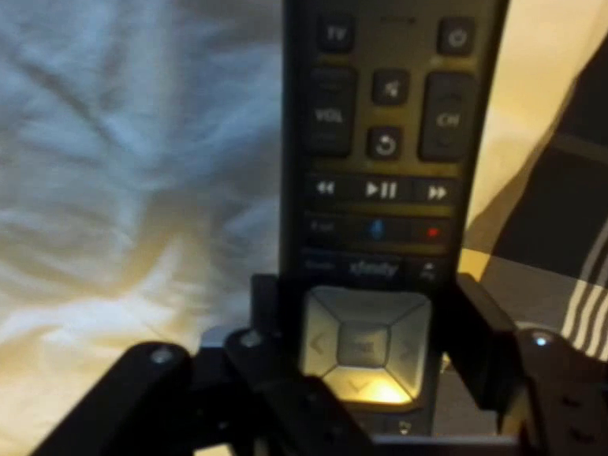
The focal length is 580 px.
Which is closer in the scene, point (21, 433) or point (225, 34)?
point (225, 34)

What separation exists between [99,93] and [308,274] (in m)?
0.140

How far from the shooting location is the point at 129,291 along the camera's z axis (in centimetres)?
26.6

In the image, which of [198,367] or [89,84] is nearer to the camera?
[198,367]

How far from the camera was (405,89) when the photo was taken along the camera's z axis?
0.133 meters

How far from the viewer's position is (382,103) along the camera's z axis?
5.29 inches

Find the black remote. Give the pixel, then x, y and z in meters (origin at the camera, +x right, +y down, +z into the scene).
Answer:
(375, 207), at (0.017, -0.005, 0.143)

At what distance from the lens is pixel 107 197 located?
250 mm

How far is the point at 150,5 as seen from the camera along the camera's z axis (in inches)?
9.05

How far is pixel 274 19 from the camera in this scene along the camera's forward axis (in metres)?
0.241

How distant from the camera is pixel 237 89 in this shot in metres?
0.246

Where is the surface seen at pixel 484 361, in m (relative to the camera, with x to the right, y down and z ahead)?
(0.042, 0.031, 0.139)

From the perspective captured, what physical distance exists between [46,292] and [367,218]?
18.1cm

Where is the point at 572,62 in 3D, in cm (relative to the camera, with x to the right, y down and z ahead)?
(12.5, -7.8, 28.9)

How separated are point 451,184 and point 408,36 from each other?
0.117 feet

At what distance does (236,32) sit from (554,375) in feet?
0.598

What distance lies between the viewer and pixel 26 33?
0.225 m

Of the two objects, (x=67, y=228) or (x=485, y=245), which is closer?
(x=67, y=228)
